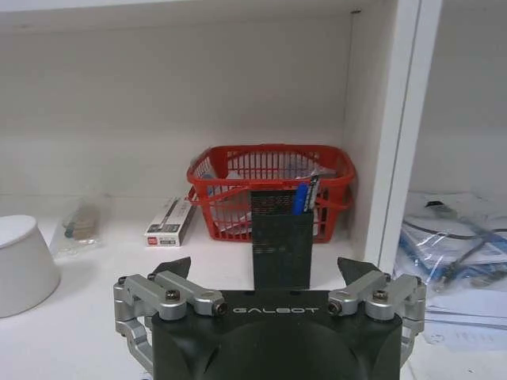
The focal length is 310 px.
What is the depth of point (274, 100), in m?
0.560
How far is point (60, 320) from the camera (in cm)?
36.1
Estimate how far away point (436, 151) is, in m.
0.567
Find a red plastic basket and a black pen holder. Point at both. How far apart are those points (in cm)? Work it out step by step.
Red plastic basket: pixel (266, 166), depth ≈ 60.0 cm
Black pen holder: pixel (282, 235), depth ≈ 36.1 cm
Offset in the image plane ≈ 10.0 cm
Depth offset = 60.0 - 36.1 = 23.9 cm
Total distance = √(offset in the image plane² + depth offset²) = √(10.0² + 23.9²) = 25.9 cm
